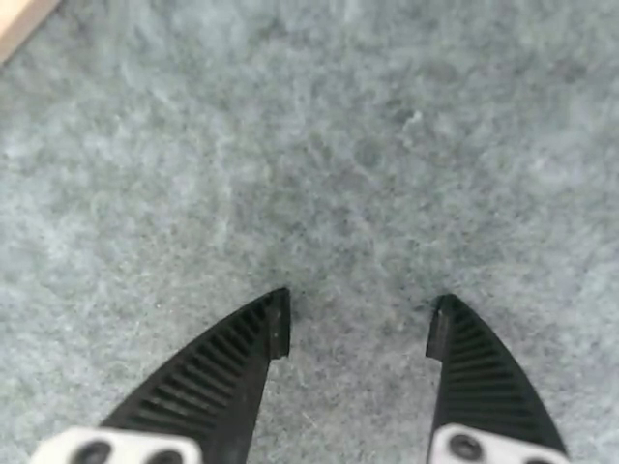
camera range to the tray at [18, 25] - 9.0cm
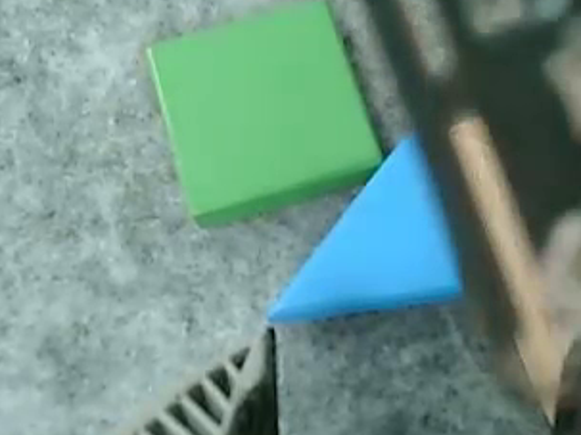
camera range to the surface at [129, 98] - 14.9cm
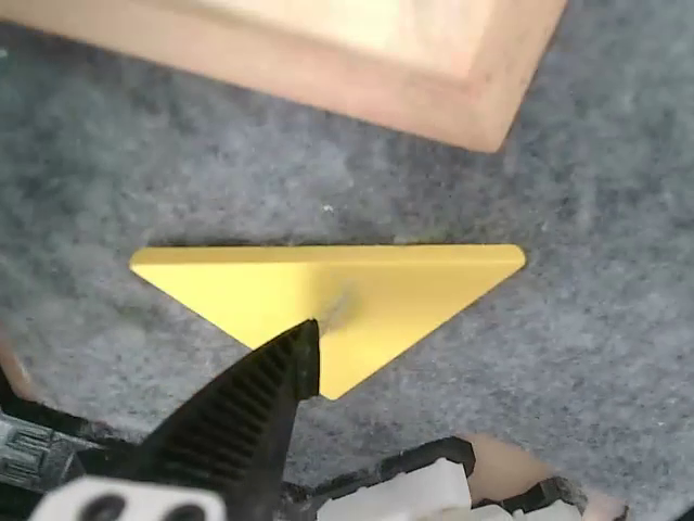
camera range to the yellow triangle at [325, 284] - 12.8cm
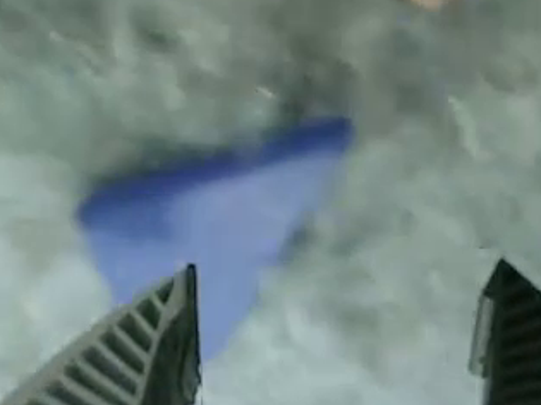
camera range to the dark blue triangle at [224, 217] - 13.9cm
